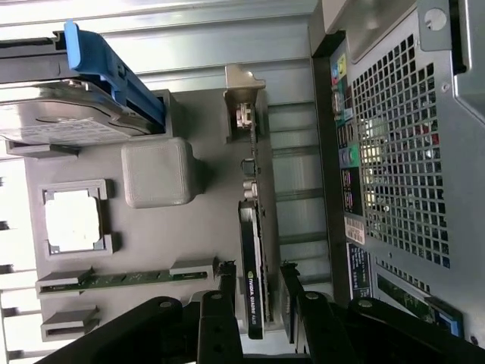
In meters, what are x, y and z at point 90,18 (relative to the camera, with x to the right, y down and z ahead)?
(-0.137, -0.152, 0.267)

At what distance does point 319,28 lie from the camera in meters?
0.229

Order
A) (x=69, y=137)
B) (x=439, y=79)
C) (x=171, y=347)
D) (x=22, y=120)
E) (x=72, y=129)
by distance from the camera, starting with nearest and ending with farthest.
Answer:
(x=171, y=347), (x=439, y=79), (x=22, y=120), (x=72, y=129), (x=69, y=137)

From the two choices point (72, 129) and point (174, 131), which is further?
point (174, 131)

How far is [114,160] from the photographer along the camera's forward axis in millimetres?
262

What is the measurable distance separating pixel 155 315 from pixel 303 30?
265 mm

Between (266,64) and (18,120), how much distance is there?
196 mm

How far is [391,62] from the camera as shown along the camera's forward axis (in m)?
0.163

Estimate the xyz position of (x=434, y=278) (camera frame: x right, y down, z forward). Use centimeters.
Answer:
(9.4, 4.5, 14.4)

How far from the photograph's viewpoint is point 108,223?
0.865ft

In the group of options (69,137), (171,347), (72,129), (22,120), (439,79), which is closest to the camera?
(171,347)

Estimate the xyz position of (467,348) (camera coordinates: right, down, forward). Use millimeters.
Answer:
(58, 42, 75)

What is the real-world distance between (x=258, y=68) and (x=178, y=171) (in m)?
0.181

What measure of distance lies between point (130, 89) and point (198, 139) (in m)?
0.113

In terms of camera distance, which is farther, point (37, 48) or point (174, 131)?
point (174, 131)

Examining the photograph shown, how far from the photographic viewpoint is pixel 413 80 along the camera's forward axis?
14.7 centimetres

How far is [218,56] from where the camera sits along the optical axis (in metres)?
0.269

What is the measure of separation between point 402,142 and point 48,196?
268 millimetres

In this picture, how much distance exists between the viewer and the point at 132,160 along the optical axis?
125 mm

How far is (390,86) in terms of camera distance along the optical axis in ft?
0.547

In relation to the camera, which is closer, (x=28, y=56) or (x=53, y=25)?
(x=28, y=56)

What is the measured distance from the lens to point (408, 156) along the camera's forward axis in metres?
0.160

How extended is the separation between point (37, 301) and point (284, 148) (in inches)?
10.64
